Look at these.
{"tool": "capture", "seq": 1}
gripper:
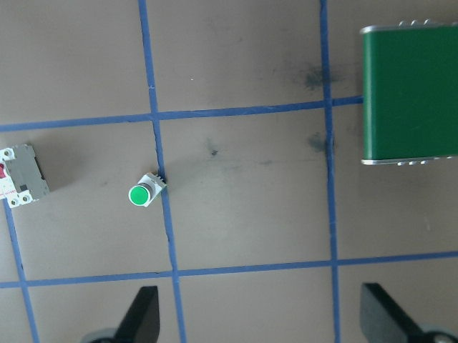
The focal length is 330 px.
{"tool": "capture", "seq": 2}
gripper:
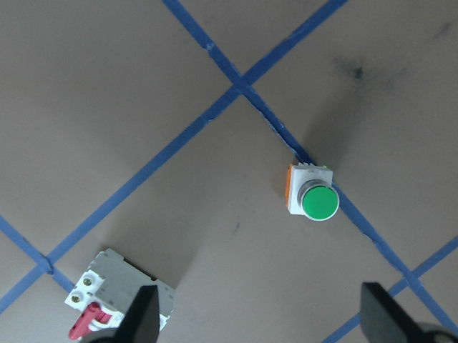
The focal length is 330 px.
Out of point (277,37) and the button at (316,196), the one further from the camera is point (277,37).
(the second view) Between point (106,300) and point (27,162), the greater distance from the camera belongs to point (27,162).
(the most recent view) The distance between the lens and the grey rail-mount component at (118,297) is 25.5 cm.
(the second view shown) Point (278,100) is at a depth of 27.9 cm.
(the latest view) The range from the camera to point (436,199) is 29.7 cm.
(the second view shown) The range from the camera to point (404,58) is 27.5 cm.
